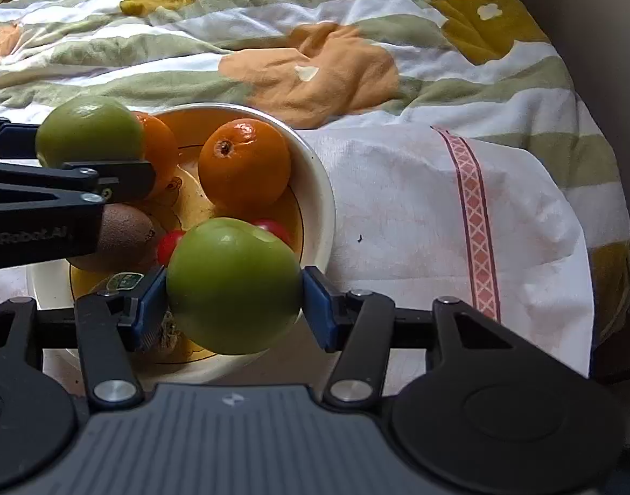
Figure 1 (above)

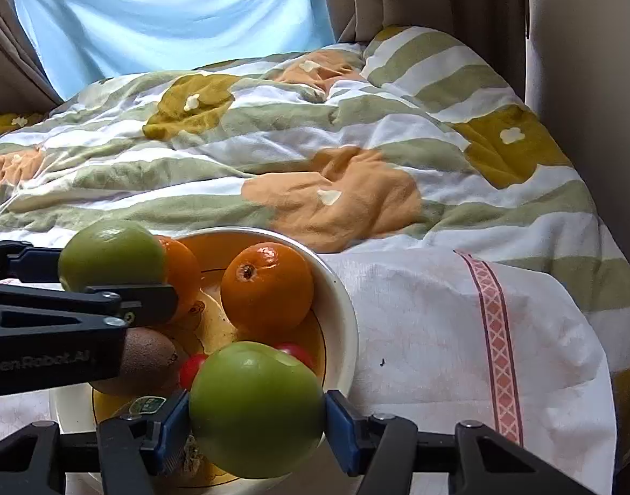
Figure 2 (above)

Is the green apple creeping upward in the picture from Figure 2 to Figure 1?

Yes.

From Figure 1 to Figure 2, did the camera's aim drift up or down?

Up.

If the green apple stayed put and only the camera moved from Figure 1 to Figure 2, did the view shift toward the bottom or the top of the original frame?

The top.

